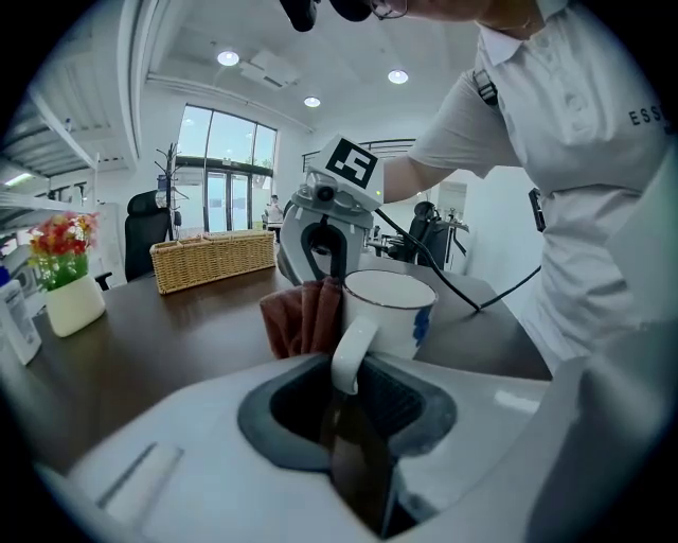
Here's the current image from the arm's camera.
Quick one: depth of pixel (228, 309)? Round it. 23 centimetres
Tell which is farther away: pixel (435, 256) or pixel (301, 329). pixel (435, 256)
From this vantage point, how far off is pixel (265, 154)? Round it. 454 centimetres
